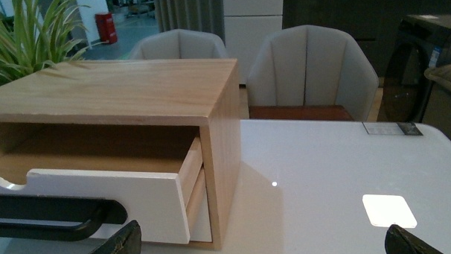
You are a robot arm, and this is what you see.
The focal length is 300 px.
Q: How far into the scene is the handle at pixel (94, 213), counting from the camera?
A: 26 cm
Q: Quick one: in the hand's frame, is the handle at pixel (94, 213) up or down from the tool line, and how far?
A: 10 cm down
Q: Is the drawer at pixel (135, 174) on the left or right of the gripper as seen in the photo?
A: Left
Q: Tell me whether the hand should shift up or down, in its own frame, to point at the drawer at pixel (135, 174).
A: Down
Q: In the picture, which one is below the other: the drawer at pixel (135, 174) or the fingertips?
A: The fingertips
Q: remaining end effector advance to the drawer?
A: 14 cm
